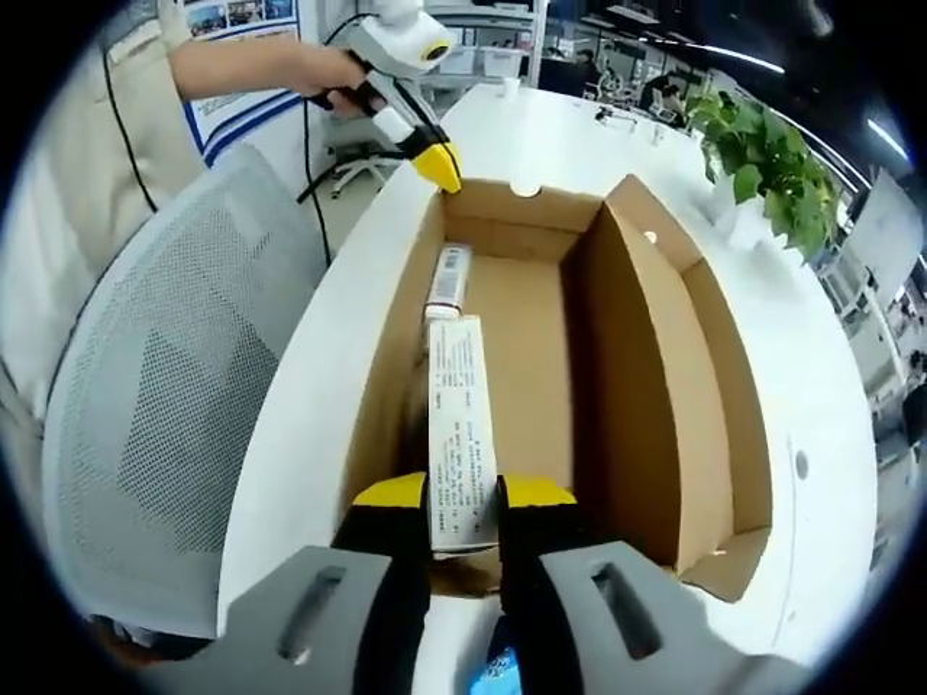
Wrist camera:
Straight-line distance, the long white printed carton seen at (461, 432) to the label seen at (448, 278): 161 mm.
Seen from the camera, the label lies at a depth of 254 mm.
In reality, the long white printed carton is 26 mm wide.
